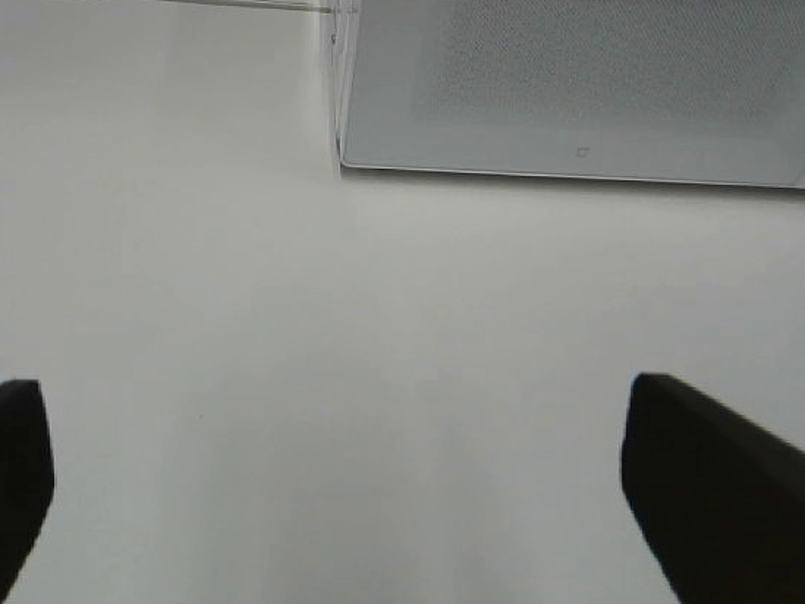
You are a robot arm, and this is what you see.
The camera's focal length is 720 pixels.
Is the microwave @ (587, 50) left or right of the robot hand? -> Right
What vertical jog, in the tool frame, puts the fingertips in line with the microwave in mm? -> Up by 26 mm
